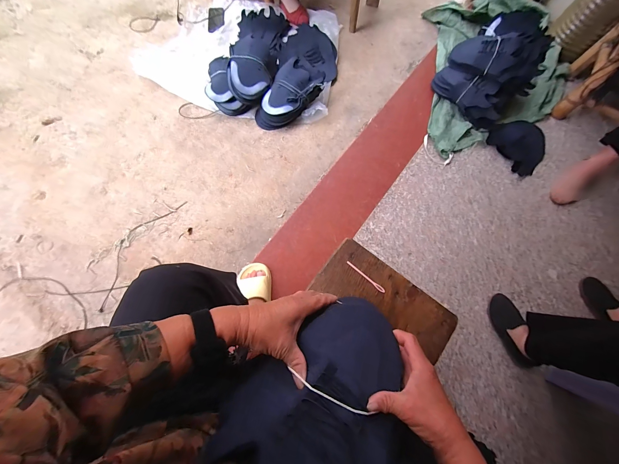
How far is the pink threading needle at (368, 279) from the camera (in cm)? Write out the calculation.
Edges: (348, 261), (384, 293)
Actual size: about 8.3 cm
Size in the image = sqrt((384 - 348)^2 + (293 - 261)^2) = 48 px
Focal length: about 260 px
Distance = focal length * actual size / size in the image = 260 * 8.3 / 48 = 45.0 cm
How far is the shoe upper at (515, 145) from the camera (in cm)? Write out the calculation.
Edges: (485, 142), (545, 142)
Actual size: about 23.5 cm
Size in the image = 545 - 485 = 60 px
Distance = focal length * actual size / size in the image = 260 * 23.5 / 60 = 101.8 cm
